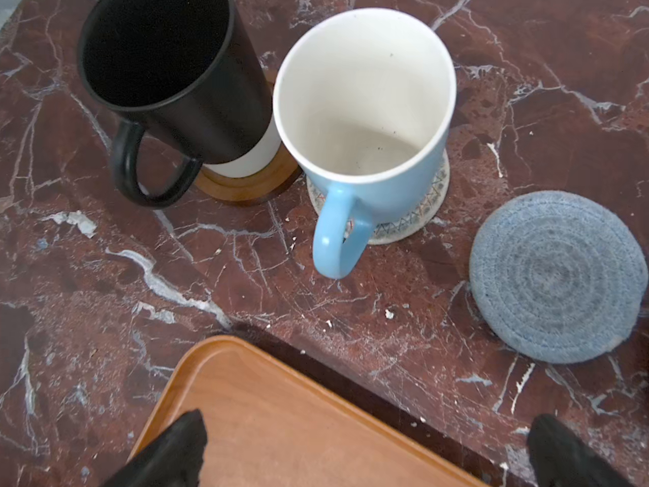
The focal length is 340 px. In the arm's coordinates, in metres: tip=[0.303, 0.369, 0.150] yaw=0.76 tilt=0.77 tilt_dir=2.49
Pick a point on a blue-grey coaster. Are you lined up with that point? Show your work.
Blue-grey coaster: at (558, 273)
Where the gripper would land if it went straight down: (390, 377)
Gap right in the image ~ 0.111 m
Gap up in the image ~ 0.060 m
Image right, in the arm's axes = (cos(yaw), sin(yaw)) = (cos(0.76), sin(0.76)) = (0.725, 0.689)
Image up, in the arm's axes = (-sin(yaw), cos(yaw)) = (-0.689, 0.725)
Move = gap right * image right + gap up * image up = 0.111 * (0.725, 0.689) + 0.060 * (-0.689, 0.725) = (0.039, 0.120) m
New position = tip + move = (0.303, 0.369) + (0.039, 0.120) = (0.342, 0.489) m
Distance to move = sqrt(0.039**2 + 0.120**2) = 0.126 m
Lined up (within 0.02 m)? 0.126 >= 0.02, so no
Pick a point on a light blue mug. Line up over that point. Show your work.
Light blue mug: at (365, 80)
Where the gripper would land if it went straight down: (390, 377)
Gap right in the image ~ -0.004 m
Gap up in the image ~ 0.154 m
Image right, in the arm's axes = (cos(yaw), sin(yaw)) = (cos(0.76), sin(0.76)) = (0.725, 0.689)
Image up, in the arm's axes = (-sin(yaw), cos(yaw)) = (-0.689, 0.725)
Move = gap right * image right + gap up * image up = -0.004 * (0.725, 0.689) + 0.154 * (-0.689, 0.725) = (-0.109, 0.109) m
New position = tip + move = (0.303, 0.369) + (-0.109, 0.109) = (0.194, 0.478) m
Distance to move = sqrt((-0.109)**2 + 0.109**2) = 0.154 m
Lined up before moving (within 0.02 m)? 0.154 >= 0.02, so no
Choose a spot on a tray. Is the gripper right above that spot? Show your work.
Tray: at (308, 465)
Where the gripper would land if it went straight down: (390, 377)
Gap right in the image ~ -0.053 m
Gap up in the image ~ -0.049 m
Image right, in the arm's axes = (cos(yaw), sin(yaw)) = (cos(0.76), sin(0.76)) = (0.725, 0.689)
Image up, in the arm's axes = (-sin(yaw), cos(yaw)) = (-0.689, 0.725)
Move = gap right * image right + gap up * image up = -0.053 * (0.725, 0.689) + (-0.049) * (-0.689, 0.725) = (-0.005, -0.072) m
New position = tip + move = (0.303, 0.369) + (-0.005, -0.072) = (0.298, 0.297) m
Distance to move = sqrt((-0.005)**2 + (-0.072)**2) = 0.072 m
Lined up (within 0.02 m)? 0.072 >= 0.02, so no
